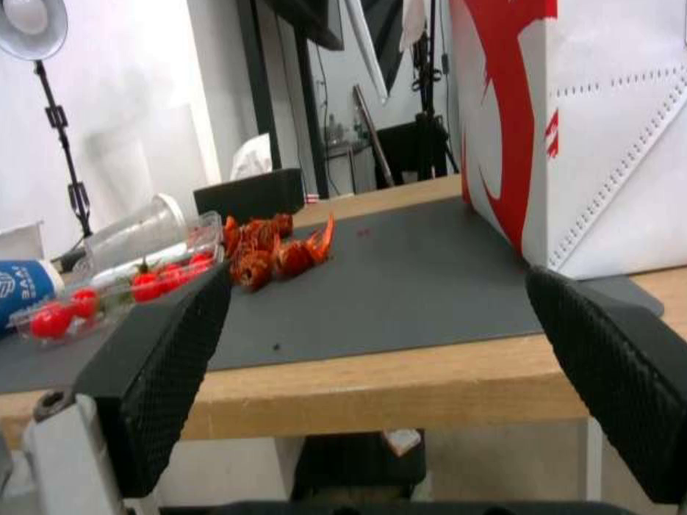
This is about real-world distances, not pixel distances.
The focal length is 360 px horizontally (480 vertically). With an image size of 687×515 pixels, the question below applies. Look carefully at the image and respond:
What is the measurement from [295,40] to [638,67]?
50.31 inches

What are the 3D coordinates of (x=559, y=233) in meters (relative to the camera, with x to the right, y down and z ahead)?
(0.145, -0.012, 0.236)

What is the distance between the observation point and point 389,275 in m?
0.338

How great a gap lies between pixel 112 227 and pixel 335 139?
1.484m

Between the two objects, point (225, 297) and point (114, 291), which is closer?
point (225, 297)

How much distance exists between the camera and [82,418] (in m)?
0.063

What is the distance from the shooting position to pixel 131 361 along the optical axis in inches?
2.94

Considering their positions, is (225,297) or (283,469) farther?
(283,469)

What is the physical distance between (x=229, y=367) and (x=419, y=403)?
134 millimetres

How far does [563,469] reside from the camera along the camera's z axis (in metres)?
1.102

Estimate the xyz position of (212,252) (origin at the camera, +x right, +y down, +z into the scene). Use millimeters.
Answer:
(-161, -5, 445)

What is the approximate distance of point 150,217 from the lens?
650mm

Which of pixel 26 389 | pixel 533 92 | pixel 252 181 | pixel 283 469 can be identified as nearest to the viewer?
pixel 533 92

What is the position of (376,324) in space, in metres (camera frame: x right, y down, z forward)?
(0.025, 0.036, 0.258)

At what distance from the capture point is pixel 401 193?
2.404ft

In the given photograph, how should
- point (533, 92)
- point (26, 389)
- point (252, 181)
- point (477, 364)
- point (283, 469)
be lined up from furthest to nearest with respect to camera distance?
point (283, 469), point (252, 181), point (26, 389), point (533, 92), point (477, 364)

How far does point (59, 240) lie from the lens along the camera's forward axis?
1.064m

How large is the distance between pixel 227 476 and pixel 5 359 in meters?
0.949

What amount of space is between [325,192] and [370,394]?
4.507ft

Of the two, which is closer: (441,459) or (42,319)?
(42,319)

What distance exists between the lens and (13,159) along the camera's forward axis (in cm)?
103.2

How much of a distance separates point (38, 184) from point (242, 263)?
40.59 inches

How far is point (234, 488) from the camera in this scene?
3.903ft
